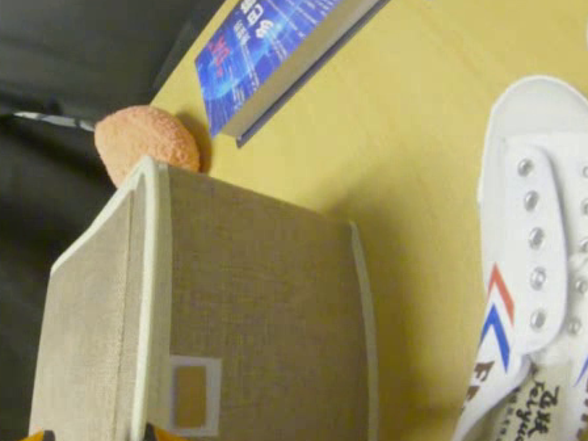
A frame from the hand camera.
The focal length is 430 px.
How far is the spot at x=328, y=15 from the storage box at x=263, y=344? Reply in plain English. -> approx 0.311 m
How far is the desk at x=400, y=118 from the spot at x=151, y=32? Reply in plain English. -> approx 0.596 m
How far is the spot at x=445, y=398 from the spot at x=445, y=272? Reply in plain English. -> approx 0.085 m
How far is the spot at x=200, y=324 from the spot at x=15, y=34? Reply in plain English. -> approx 0.778 m
What is the distance between the camera and the desk at x=400, y=118? Reply in plain English. -> The depth is 0.318 m.
How far off is the storage box at x=263, y=344 from whoever took this picture? Reply in plain English. -> Depth: 0.197 m.
Are the camera and the spot at x=200, y=324 separated by more than 0.4 m? Write 1 for yes and 0 for no. -> 0
